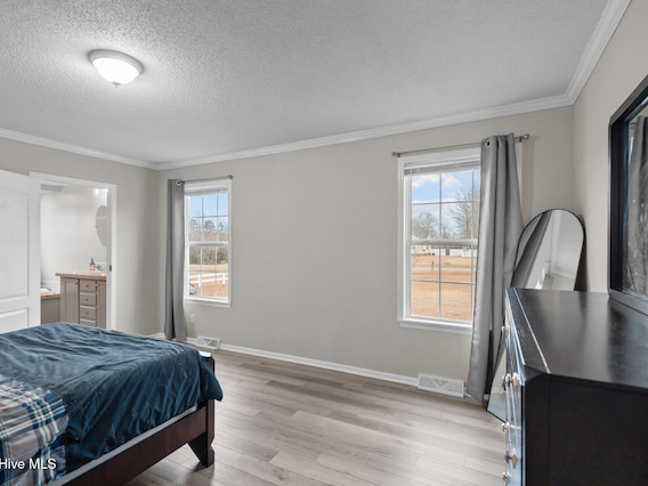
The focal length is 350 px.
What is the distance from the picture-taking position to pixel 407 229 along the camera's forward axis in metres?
3.41

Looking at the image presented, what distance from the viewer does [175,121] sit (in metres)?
3.21

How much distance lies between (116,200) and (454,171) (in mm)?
4057

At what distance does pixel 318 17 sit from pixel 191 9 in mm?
626

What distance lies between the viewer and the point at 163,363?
1960mm

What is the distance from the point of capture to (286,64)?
221 cm

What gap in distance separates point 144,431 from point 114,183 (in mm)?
3630

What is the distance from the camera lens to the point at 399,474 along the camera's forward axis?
2.04 m

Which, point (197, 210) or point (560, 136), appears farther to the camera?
point (197, 210)

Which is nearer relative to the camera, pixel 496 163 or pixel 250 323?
pixel 496 163

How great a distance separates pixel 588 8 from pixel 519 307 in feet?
5.18

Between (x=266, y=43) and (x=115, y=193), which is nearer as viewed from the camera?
(x=266, y=43)

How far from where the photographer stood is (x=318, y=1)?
1.66 meters

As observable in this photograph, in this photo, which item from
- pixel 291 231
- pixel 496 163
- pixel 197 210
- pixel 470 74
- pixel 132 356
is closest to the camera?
pixel 132 356

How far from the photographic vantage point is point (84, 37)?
1.88m

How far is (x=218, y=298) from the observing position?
4566mm

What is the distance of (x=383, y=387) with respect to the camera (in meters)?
3.28

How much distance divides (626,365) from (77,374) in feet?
6.90

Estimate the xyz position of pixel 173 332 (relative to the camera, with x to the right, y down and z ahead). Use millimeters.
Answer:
(-2033, 1212, 4690)

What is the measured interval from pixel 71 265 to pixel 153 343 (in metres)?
4.62

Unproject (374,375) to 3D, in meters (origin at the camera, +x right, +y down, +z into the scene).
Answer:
(0.50, 1.33, 3.50)

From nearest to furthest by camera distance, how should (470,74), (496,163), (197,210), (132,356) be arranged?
1. (132,356)
2. (470,74)
3. (496,163)
4. (197,210)

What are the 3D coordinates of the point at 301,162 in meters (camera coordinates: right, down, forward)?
(-0.25, -0.90, 3.90)
